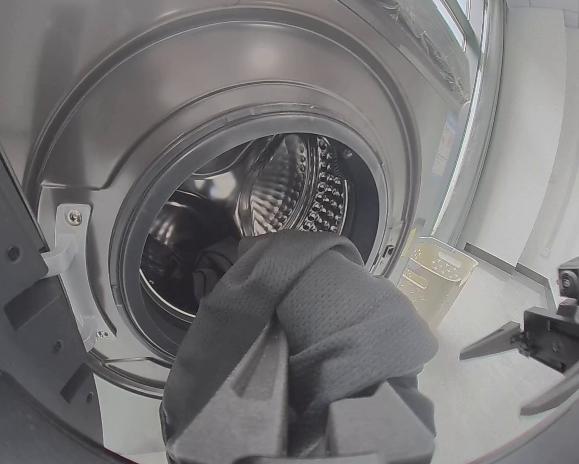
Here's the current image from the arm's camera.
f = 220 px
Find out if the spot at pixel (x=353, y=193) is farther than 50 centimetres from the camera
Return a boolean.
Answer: False
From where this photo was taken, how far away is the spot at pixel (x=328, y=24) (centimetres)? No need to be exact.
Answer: 12 centimetres.
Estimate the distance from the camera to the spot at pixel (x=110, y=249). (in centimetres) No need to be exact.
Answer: Somewhere near 13 centimetres.
